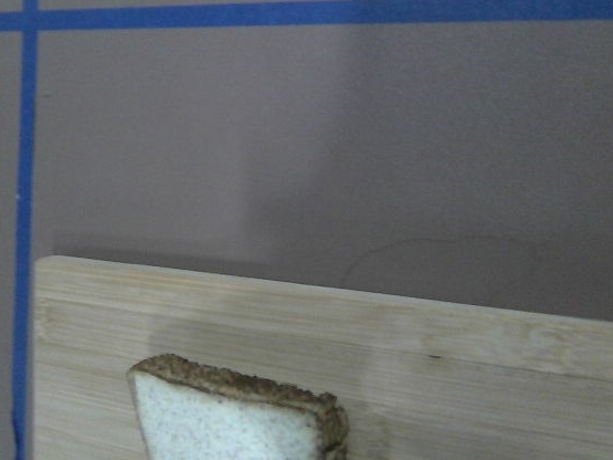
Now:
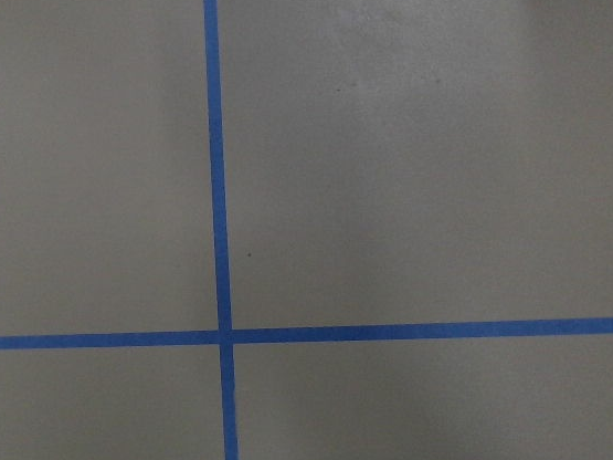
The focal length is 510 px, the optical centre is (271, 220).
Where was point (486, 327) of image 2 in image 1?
[367, 5]
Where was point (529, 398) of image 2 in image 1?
[413, 116]
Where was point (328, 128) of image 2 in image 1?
out of view
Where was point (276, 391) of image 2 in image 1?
[82, 97]
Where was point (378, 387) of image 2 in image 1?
[207, 93]
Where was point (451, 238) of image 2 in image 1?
out of view
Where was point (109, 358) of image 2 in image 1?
out of view
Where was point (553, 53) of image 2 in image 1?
out of view
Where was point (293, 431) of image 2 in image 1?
[97, 151]
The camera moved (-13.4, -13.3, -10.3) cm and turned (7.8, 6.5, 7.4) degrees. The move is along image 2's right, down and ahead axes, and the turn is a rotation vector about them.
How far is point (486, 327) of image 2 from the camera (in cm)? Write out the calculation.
In image 1: (367, 5)
Lens distortion: small
Without the rotation = (367, 5) rotated by (-7.8, -6.5, -7.4) degrees = (283, 78)
Parallax in y = 78 - 327 = -249 px
Pixels from centre = 78 - 220 = -142 px
Depth = (focal length · move down - pixels from centre · move ahead) / parallax = (510 · (-13.3) - (-142) · (-10.3)) / (-249) = (-6783 - 1462.6) / (-249) = -8245.6 / (-249) = 33.1 cm
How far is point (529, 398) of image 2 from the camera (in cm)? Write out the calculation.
In image 1: (413, 116)
Lens distortion: small
Without the rotation = (413, 116) rotated by (-7.8, -6.5, -7.4) degrees = (341, 175)
Parallax in y = 175 - 398 = -223 px
Pixels from centre = 175 - 220 = -45 px
Depth = (focal length · move down - pixels from centre · move ahead) / parallax = (510 · (-13.3) - (-45) · (-10.3)) / (-223) = (-6783 - 463.5) / (-223) = -7246.5 / (-223) = 32.5 cm
